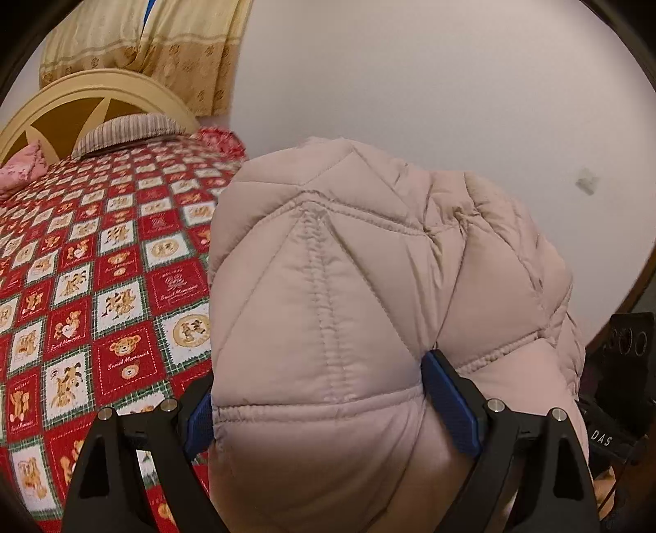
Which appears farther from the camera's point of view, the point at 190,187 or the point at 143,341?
the point at 190,187

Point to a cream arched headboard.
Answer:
(94, 102)

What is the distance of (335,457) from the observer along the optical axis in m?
0.071

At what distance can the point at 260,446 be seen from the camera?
0.223ft

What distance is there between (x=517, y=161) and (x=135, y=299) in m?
1.208

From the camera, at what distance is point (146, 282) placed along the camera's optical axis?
0.982ft

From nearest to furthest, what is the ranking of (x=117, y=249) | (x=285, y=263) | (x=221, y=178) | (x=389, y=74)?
1. (x=285, y=263)
2. (x=117, y=249)
3. (x=221, y=178)
4. (x=389, y=74)

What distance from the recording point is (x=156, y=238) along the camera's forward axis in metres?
0.379

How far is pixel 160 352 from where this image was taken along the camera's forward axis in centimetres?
23.1

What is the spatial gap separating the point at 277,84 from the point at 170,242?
1774mm

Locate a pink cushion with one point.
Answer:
(18, 169)

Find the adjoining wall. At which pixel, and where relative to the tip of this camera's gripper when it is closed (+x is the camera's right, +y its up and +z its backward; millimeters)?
(410, 83), offset (378, 972, -747)

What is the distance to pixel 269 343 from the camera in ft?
0.263

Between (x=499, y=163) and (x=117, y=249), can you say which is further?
(x=499, y=163)

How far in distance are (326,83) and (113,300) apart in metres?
1.606

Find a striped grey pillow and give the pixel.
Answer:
(128, 132)

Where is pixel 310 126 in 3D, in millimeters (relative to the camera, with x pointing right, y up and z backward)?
(-134, 1018, -1444)

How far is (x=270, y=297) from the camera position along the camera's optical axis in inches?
3.36

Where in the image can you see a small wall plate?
(586, 183)

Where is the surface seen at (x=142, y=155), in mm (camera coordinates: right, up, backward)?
(-811, 539, -757)

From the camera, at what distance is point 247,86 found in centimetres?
133.2

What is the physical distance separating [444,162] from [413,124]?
0.789 feet
